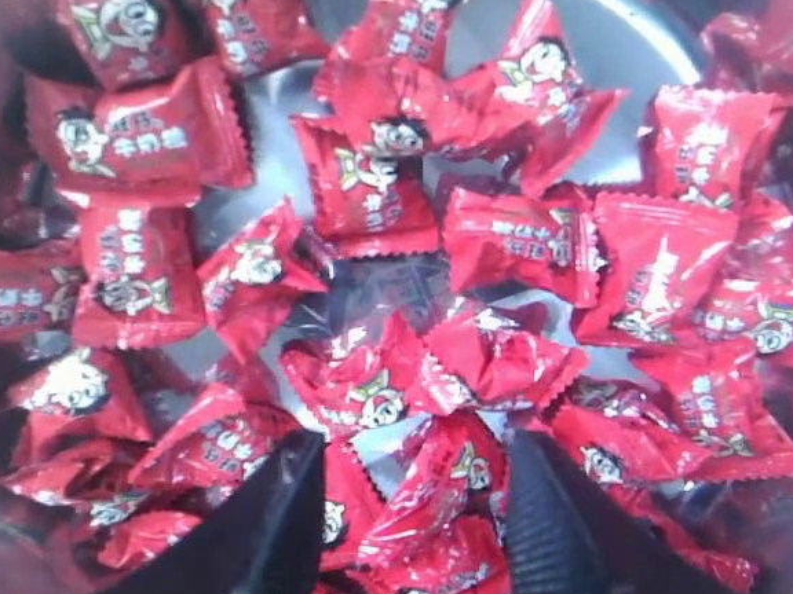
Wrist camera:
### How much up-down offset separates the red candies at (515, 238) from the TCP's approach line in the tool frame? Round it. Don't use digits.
up: three centimetres

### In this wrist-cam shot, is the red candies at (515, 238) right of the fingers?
yes

